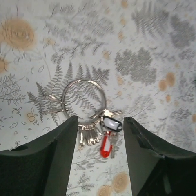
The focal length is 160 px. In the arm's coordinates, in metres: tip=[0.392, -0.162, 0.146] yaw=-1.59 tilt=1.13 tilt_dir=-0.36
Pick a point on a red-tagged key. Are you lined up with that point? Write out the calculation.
Red-tagged key: pixel (105, 147)
Where the gripper would land, going straight down: (56, 121)
Error right in the picture ≈ 0.094 m
Error up in the picture ≈ -0.047 m
Picture right, in the arm's axes = (cos(yaw), sin(yaw)) = (cos(-1.59), sin(-1.59)) = (-0.019, -1.000)
Picture up, in the arm's axes = (-sin(yaw), cos(yaw)) = (1.000, -0.019)
Move = error right × picture right + error up × picture up = 0.094 × (-0.019, -1.000) + (-0.047) × (1.000, -0.019) = (-0.049, -0.093) m
Target = tip + move = (0.392, -0.162) + (-0.049, -0.093) = (0.343, -0.255) m
Distance to move = √((-0.049)² + (-0.093)²) = 0.105 m
Lined up (within 0.02 m)? 0.105 ≥ 0.02, so no
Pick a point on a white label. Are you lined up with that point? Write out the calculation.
White label: pixel (112, 124)
Where the gripper would land, going straight down: (56, 121)
Error right in the picture ≈ 0.106 m
Error up in the picture ≈ -0.004 m
Picture right, in the arm's axes = (cos(yaw), sin(yaw)) = (cos(-1.59), sin(-1.59)) = (-0.019, -1.000)
Picture up, in the arm's axes = (-sin(yaw), cos(yaw)) = (1.000, -0.019)
Move = error right × picture right + error up × picture up = 0.106 × (-0.019, -1.000) + (-0.004) × (1.000, -0.019) = (-0.006, -0.106) m
Target = tip + move = (0.392, -0.162) + (-0.006, -0.106) = (0.386, -0.268) m
Distance to move = √((-0.006)² + (-0.106)²) = 0.106 m
Lined up (within 0.02 m)? 0.106 ≥ 0.02, so no
